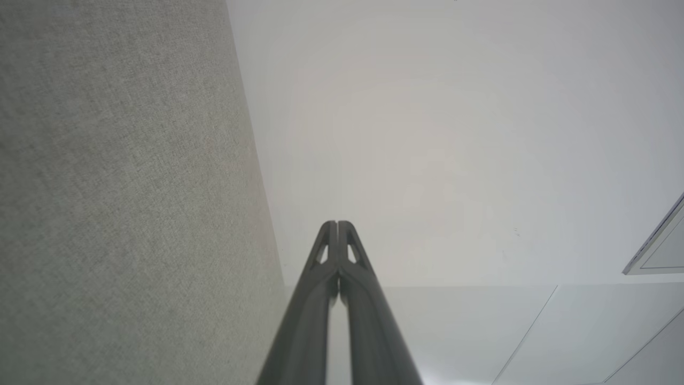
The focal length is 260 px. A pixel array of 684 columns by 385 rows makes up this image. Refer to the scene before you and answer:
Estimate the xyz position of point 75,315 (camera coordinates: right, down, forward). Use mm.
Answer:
(-140, 68, 132)

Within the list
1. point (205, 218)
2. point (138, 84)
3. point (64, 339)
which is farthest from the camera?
point (205, 218)

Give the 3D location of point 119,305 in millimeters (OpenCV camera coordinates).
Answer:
(-136, 73, 157)

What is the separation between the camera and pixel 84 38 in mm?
136

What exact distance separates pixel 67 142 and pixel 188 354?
18.7cm

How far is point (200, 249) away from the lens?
0.237 m

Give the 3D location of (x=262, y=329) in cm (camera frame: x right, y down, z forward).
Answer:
(-11.4, 20.8, 38.2)

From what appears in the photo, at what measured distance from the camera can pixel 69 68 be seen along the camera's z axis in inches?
5.06

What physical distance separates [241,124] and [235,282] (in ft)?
0.639

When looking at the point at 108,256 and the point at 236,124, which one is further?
the point at 236,124

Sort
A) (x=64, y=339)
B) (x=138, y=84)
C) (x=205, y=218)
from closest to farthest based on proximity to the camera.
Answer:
(x=64, y=339) → (x=138, y=84) → (x=205, y=218)

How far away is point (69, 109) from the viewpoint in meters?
0.129

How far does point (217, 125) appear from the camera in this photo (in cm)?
27.8

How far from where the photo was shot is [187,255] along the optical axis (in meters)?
0.219

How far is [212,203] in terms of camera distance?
0.259 meters

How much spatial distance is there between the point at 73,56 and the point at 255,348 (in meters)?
0.371

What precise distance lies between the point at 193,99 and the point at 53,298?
0.176m

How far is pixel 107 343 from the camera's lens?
149 mm

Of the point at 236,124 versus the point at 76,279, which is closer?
the point at 76,279

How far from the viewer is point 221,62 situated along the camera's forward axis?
29.2 centimetres

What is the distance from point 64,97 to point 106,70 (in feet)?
0.106

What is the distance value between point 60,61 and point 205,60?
147mm
